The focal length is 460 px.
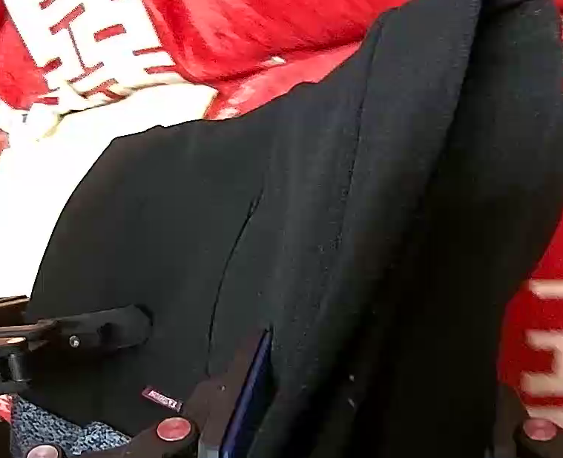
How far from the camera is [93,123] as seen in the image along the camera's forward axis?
71.5cm

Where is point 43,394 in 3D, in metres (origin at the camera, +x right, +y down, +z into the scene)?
(-0.117, 0.077, 0.189)

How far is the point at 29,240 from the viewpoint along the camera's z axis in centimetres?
57.6

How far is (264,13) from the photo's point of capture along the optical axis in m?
0.50

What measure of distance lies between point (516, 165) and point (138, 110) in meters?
0.65

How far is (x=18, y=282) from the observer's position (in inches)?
20.83

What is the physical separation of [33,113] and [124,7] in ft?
0.98

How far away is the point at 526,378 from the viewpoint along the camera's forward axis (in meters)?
0.19

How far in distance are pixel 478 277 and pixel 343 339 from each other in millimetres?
33

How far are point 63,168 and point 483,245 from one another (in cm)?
68.8

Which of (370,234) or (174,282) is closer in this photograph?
(370,234)

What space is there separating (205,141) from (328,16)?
34.9 cm

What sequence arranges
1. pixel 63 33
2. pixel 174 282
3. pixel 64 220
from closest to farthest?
pixel 174 282
pixel 64 220
pixel 63 33

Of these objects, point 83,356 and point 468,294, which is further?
point 83,356

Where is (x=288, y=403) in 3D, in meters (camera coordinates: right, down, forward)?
(0.001, 0.036, 0.090)

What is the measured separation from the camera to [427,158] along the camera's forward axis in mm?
88

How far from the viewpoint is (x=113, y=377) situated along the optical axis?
0.17m

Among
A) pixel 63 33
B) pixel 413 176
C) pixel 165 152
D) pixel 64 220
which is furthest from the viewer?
pixel 63 33

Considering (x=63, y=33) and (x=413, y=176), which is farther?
(x=63, y=33)

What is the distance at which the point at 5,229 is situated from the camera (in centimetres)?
63.4

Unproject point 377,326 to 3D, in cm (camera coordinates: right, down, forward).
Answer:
(2.0, 2.0, 9.2)

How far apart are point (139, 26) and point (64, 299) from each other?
53.0 centimetres

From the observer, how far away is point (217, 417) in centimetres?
8.5
